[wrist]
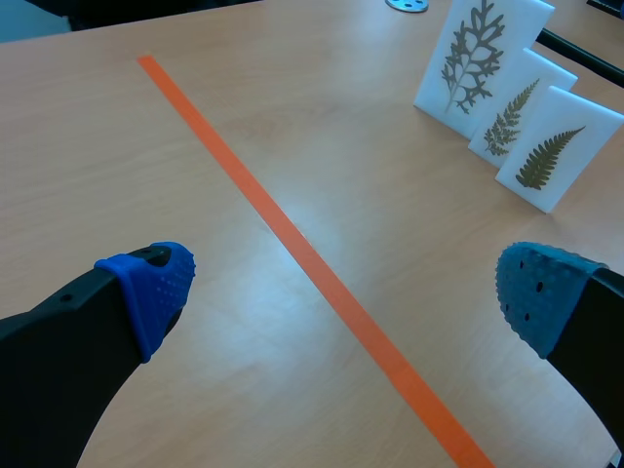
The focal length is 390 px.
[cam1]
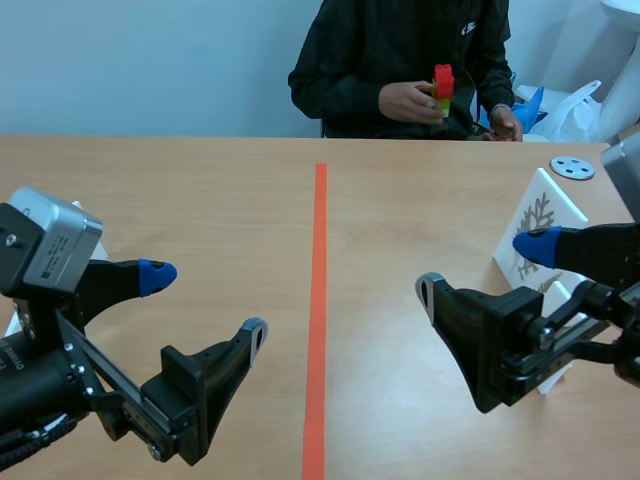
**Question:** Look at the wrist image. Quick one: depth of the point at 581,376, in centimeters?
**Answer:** 8.4

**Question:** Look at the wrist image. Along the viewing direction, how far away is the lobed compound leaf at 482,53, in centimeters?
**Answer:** 37.4

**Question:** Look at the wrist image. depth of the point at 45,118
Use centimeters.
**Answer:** 36.4

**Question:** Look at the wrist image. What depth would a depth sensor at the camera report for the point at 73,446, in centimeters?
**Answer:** 7.1

